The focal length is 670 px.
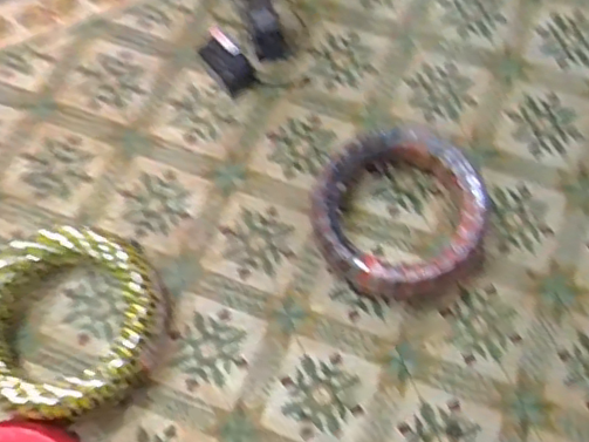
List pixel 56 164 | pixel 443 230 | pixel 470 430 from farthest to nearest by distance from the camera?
pixel 56 164 → pixel 443 230 → pixel 470 430

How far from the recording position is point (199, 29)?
1.927 m

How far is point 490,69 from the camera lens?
1775 millimetres

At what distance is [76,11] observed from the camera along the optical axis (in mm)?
1960

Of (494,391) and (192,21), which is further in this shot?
(192,21)

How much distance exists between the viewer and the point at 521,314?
1.495 m

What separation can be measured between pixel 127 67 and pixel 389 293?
951mm

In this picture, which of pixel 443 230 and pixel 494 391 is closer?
pixel 494 391

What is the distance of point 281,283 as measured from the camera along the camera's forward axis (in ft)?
5.166

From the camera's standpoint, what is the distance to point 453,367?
4.790 ft

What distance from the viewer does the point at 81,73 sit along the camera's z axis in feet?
6.005

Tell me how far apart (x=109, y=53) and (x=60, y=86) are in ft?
0.519

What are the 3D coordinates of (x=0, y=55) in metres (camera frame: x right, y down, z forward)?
(-0.802, -0.451, 1.869)

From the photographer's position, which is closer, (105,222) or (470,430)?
(470,430)

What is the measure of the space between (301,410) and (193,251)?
45.9 centimetres

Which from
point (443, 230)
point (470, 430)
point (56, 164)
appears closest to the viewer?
point (470, 430)

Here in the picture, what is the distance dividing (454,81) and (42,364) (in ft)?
4.077

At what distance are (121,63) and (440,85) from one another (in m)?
0.868

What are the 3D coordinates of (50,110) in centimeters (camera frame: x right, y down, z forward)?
(-64.0, -29.0, 179.4)

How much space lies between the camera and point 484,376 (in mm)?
1430

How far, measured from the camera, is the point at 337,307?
1.552 metres

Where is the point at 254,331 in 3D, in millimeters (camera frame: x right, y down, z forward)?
(-91, 253, 1542)

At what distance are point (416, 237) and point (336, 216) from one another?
21.3 centimetres
